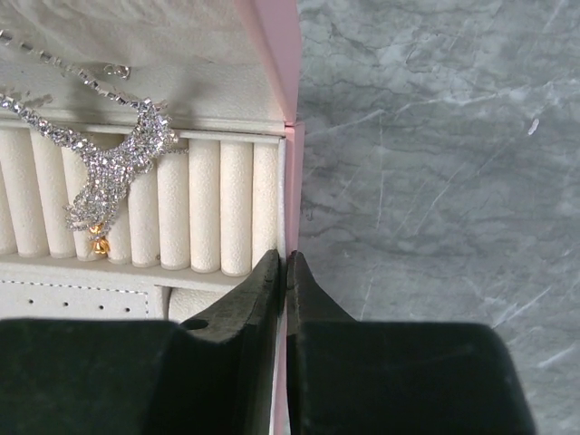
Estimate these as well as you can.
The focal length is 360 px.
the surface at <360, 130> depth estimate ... 20.0 centimeters.
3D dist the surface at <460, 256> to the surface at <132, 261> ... 18.2 centimeters.
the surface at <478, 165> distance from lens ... 20.1 centimeters.
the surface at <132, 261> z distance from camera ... 15.3 centimeters.
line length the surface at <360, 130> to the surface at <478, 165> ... 7.0 centimeters.
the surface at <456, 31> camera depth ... 18.3 centimeters.
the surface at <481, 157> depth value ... 20.0 centimeters.
